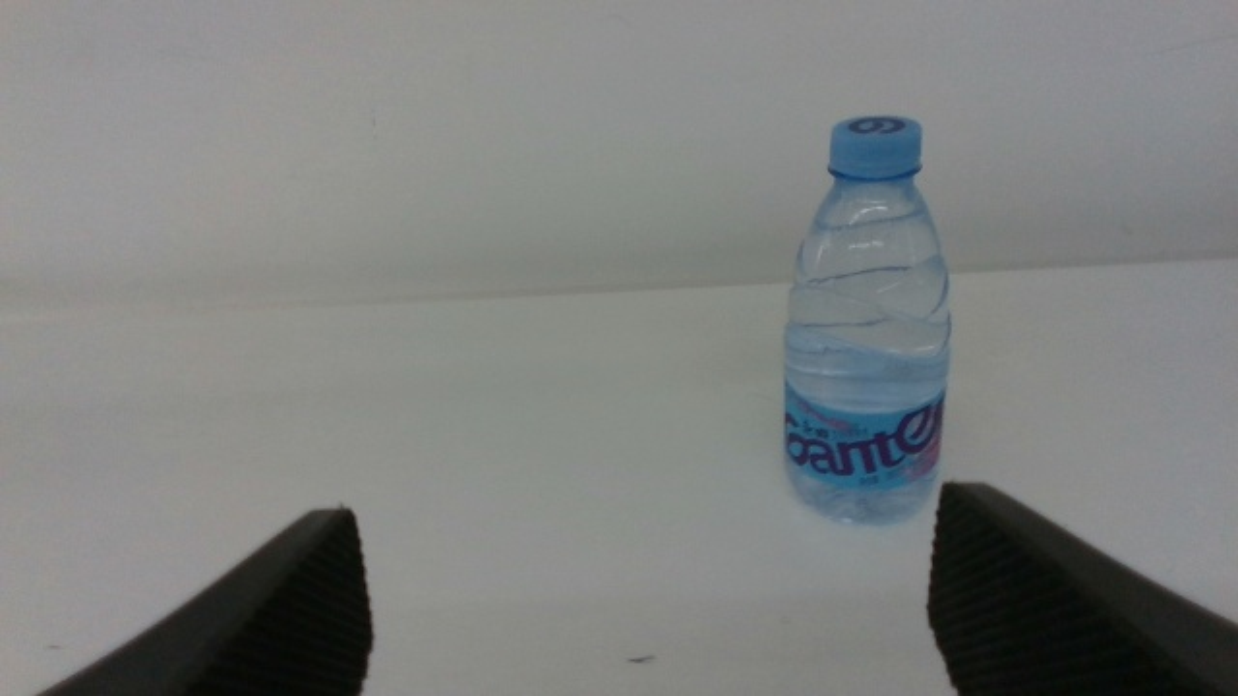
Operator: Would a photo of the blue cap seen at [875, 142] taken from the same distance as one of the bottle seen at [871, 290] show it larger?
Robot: No.
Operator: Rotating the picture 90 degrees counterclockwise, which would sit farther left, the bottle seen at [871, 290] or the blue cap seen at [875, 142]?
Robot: The blue cap.
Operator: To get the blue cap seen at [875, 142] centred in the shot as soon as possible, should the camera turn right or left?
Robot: Right.
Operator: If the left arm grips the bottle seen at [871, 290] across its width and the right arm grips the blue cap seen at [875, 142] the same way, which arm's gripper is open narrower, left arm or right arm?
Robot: Right arm.
